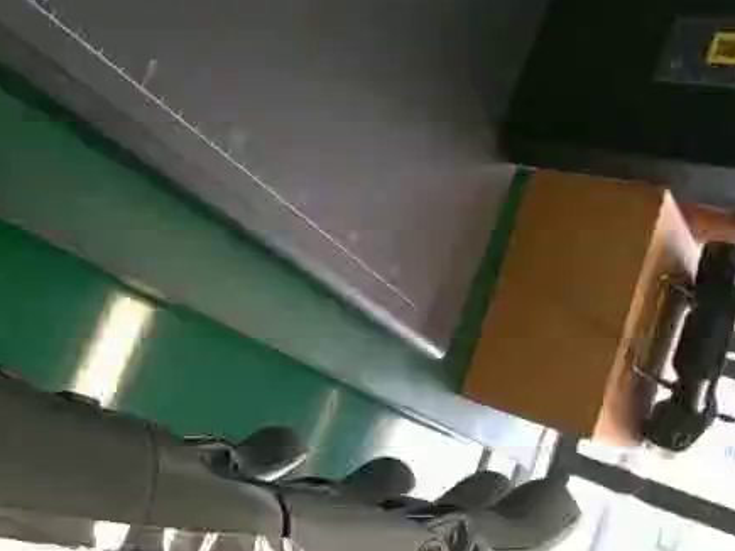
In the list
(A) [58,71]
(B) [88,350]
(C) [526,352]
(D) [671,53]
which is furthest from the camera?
(C) [526,352]

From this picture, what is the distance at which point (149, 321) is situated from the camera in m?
0.375

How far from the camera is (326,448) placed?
0.538 meters

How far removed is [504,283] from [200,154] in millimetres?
386

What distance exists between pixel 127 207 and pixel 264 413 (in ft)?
0.625

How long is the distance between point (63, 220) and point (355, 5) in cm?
17.5

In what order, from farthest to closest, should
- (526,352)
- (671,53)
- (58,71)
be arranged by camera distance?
(526,352), (671,53), (58,71)

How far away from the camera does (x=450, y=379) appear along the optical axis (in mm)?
614

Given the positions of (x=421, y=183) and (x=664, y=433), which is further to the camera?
(x=664, y=433)

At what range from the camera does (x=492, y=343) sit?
24.79 inches

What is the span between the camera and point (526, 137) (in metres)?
0.505

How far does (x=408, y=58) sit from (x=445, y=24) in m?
0.043

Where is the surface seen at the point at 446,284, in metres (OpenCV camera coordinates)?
(0.055, 0.007, 0.500)

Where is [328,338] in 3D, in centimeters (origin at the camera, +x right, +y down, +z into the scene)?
(-2.4, 4.1, 46.8)

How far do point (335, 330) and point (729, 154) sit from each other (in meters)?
0.263

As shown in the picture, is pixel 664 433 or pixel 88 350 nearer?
pixel 88 350

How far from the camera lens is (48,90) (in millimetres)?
261

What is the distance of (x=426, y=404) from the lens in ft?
1.951

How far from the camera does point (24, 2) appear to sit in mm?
239

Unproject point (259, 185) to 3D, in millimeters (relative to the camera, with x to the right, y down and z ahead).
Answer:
(-50, -42, 342)

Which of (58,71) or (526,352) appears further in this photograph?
(526,352)

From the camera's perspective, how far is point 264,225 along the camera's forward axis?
0.352m

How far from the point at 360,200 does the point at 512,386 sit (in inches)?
10.91
